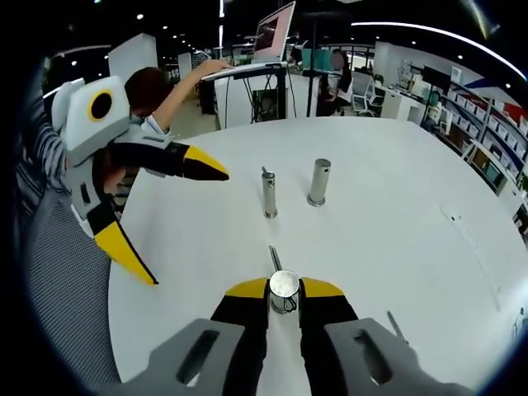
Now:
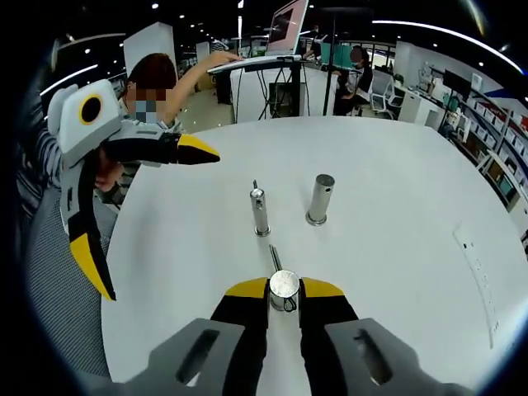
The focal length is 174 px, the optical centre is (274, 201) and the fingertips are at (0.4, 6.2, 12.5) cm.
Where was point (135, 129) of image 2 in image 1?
[142, 133]
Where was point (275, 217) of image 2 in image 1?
[280, 203]
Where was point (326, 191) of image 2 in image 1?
[324, 172]
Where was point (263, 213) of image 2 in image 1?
[272, 193]
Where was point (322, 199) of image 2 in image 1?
[321, 180]
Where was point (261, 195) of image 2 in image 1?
[272, 176]
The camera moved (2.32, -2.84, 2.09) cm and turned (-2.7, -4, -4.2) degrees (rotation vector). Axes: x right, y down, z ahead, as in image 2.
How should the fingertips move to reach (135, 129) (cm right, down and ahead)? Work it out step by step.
Same point in image 1: (142, 133)
Lens distortion: too large to triangulate
Estimated depth: about 13.5 cm
Right of the camera: about -15.5 cm
Down from the camera: about -8.1 cm
Offset = (right, down, depth) - fingertips = (-15.5, -8.1, 13.5) - (0.4, 6.2, 12.5) = (-15.9, -14.3, 1.0) cm
Between the fingers? no
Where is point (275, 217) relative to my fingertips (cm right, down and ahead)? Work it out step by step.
Same point in image 1: (280, 203)
Lens distortion: small
Corrected for the turn = (280, 203) rotated by (2.7, 4, 4.2) degrees = (292, 196)
Parallax in y = 196 - 217 = -21 px
Pixels from centre = 196 - 201 = -5 px
Depth = (focal length * move down - pixels from centre * move ahead) / parallax = (174 * (-2.84) - (-5) * 2.09) / (-21) = (-494.16 - (-10.45)) / (-21) = -483.71 / (-21) = 23.0 cm
Right of the camera = (x - centre x) * depth / focal length = (275 - 274) * 23.0 / 174 = 0.1 cm
Down from the camera = (y - centre y) * depth / focal length = (217 - 201) * 23.0 / 174 = 2.1 cm
Offset = (right, down, depth) - fingertips = (0.1, 2.1, 23.0) - (0.4, 6.2, 12.5) = (-0.3, -4.1, 10.5) cm
Between the fingers? no
